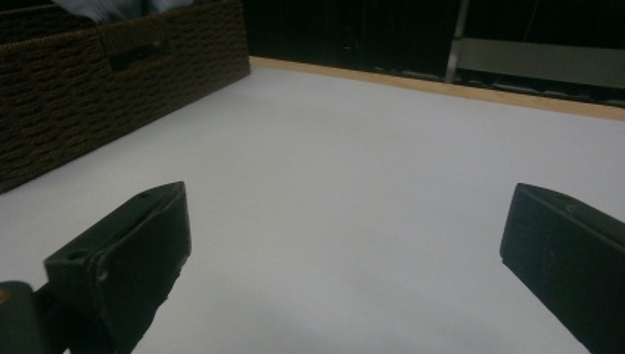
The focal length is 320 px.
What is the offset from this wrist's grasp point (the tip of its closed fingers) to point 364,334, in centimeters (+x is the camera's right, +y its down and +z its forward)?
(2.2, 8.3, 7.4)

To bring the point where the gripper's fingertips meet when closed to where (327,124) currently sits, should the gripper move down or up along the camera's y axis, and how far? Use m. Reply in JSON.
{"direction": "up", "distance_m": 0.073}

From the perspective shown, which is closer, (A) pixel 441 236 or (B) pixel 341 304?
(B) pixel 341 304

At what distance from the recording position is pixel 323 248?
0.783 ft

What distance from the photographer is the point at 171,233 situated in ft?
0.26

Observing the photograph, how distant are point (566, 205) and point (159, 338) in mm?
209

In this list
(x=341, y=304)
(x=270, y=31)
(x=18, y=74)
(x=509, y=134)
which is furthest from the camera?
(x=270, y=31)

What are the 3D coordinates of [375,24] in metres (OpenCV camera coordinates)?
(0.367, -0.882, 1.831)

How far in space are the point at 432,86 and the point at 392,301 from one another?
418 mm

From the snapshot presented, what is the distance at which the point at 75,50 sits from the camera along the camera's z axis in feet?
1.06

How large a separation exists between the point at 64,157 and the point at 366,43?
1843 millimetres

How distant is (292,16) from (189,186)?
63.43 inches

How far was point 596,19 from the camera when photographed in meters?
1.41

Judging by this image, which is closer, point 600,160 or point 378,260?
point 378,260

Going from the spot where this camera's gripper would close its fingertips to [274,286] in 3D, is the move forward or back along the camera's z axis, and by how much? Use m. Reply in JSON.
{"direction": "forward", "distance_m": 0.102}

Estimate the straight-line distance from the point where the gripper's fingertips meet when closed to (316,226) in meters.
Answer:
0.15

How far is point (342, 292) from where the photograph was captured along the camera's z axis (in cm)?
20.8

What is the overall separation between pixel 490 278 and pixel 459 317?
0.04 meters

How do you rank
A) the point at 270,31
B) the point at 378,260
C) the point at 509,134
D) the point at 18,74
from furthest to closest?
1. the point at 270,31
2. the point at 509,134
3. the point at 18,74
4. the point at 378,260

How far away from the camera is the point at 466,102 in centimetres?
42.2

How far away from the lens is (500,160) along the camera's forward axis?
0.31m

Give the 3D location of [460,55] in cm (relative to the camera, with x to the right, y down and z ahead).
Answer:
(74.9, -61.5, 159.5)

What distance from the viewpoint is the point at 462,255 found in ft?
0.74

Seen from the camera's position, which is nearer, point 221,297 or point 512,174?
point 221,297

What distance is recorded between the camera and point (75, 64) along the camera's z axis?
32.5cm

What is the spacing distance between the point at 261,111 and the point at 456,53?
148.8cm

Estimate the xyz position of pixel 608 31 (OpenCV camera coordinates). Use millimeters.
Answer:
(1319, -649, 1417)
